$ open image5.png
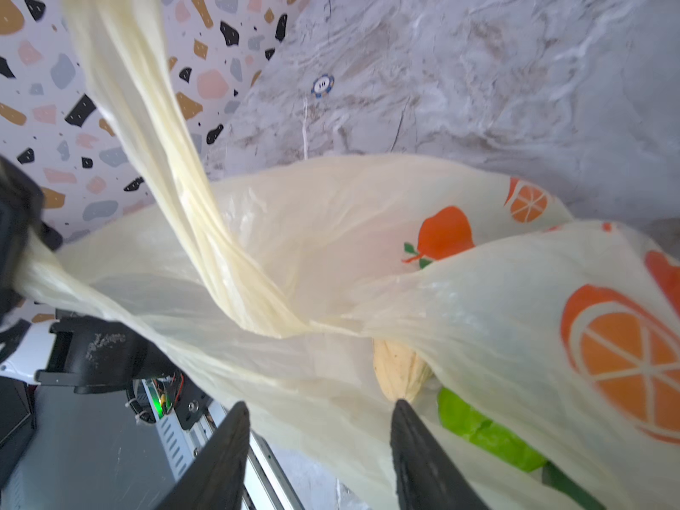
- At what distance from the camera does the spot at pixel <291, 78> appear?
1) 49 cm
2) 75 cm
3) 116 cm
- 1)
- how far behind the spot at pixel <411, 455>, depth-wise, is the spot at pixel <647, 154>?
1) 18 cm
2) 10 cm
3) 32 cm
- 1)
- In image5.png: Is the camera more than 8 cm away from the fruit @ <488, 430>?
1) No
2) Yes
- 2)
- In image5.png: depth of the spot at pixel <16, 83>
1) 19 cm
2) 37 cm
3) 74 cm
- 2)
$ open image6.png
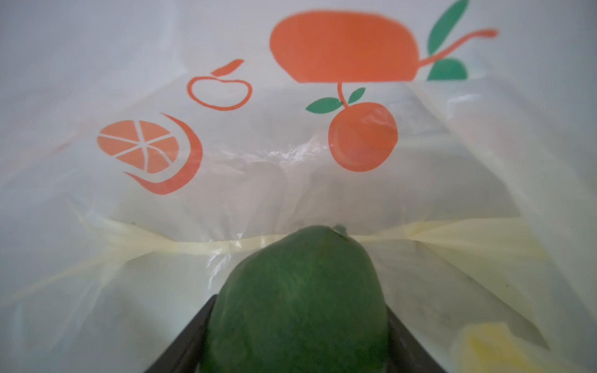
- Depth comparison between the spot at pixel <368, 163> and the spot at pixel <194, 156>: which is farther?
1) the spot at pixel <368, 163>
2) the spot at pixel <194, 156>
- 2)
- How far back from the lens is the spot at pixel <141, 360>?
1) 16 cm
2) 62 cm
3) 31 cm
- 1)
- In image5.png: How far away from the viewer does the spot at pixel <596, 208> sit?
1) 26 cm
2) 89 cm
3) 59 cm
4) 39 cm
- 1)
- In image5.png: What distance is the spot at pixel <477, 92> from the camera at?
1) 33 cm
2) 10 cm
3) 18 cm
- 1)
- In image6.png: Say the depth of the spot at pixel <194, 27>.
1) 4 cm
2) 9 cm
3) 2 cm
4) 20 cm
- 4)
